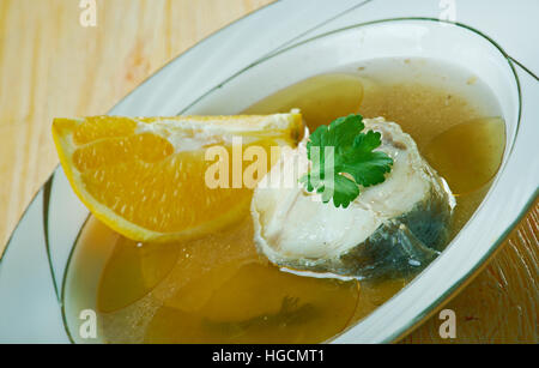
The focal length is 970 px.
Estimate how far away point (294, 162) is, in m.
0.290
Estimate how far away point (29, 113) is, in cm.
37.3
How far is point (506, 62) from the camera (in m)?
0.272
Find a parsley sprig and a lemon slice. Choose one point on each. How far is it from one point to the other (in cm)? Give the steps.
Parsley sprig: at (344, 161), depth ≈ 26.8 cm
Lemon slice: at (163, 169), depth ≈ 30.0 cm
Gap across the image ≈ 5.4 cm
Depth gap = 30.0 - 26.8 = 3.2 cm
Total distance = √(gap across the image² + depth gap²) = √(5.4² + 3.2²) = 6.3 cm
